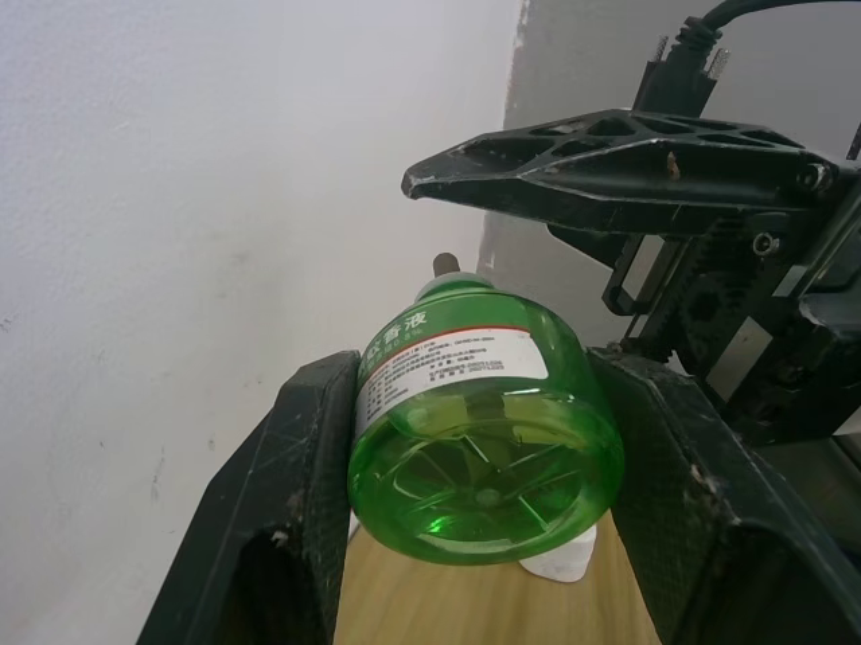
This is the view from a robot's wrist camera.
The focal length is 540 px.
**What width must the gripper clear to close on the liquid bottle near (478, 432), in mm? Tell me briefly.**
A gripper closing on the liquid bottle near (478, 432) needs an opening of about 37 mm.

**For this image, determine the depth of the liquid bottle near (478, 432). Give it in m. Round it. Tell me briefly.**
Along the camera's viewing axis, the liquid bottle near (478, 432) is 0.07 m out.

